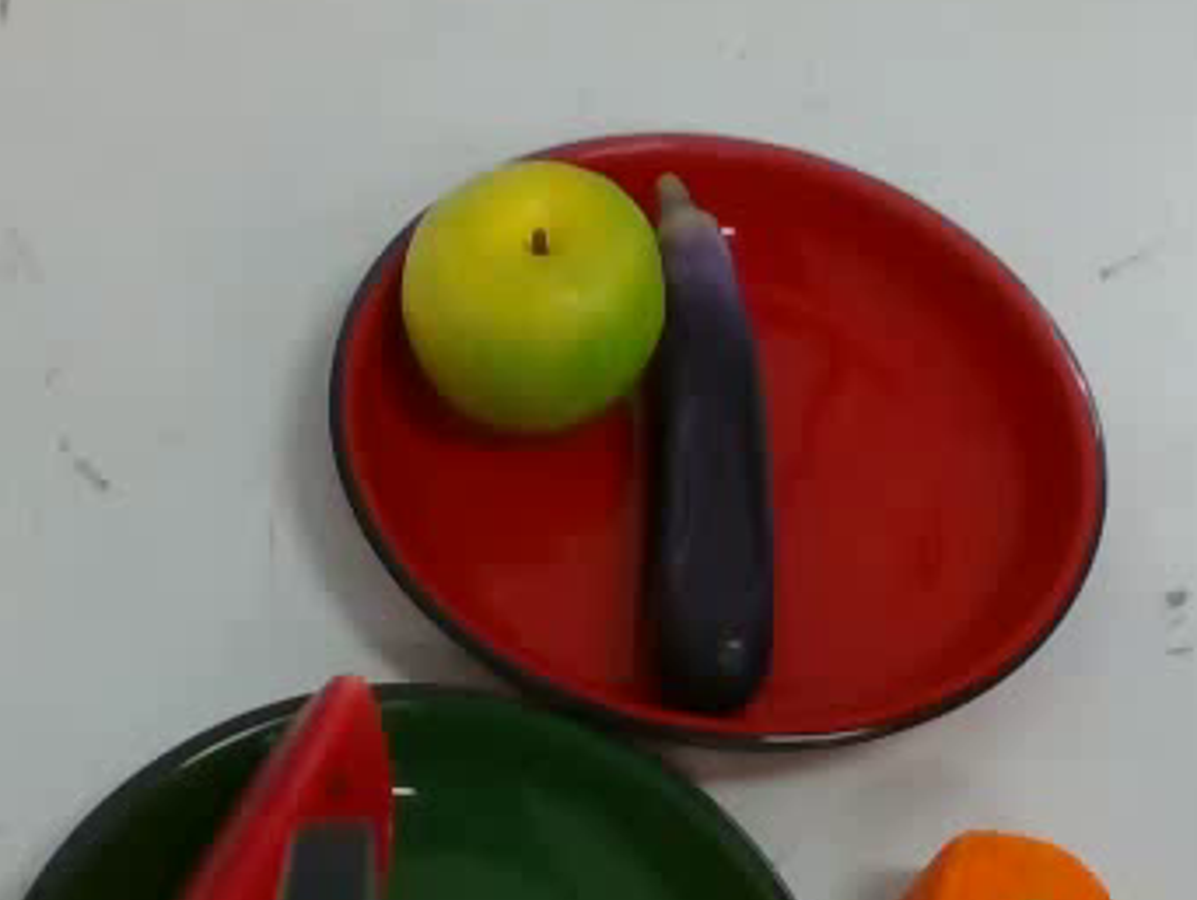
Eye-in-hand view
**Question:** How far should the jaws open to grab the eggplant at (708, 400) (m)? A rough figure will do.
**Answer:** Approximately 0.03 meters.

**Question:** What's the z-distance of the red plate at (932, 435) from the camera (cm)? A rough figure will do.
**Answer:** Approximately 69 centimeters.

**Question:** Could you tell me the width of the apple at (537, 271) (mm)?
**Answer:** Approximately 80 millimeters.

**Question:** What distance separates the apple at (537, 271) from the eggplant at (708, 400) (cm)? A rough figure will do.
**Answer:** Approximately 6 centimeters.

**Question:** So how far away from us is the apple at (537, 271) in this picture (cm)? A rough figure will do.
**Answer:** Approximately 64 centimeters.

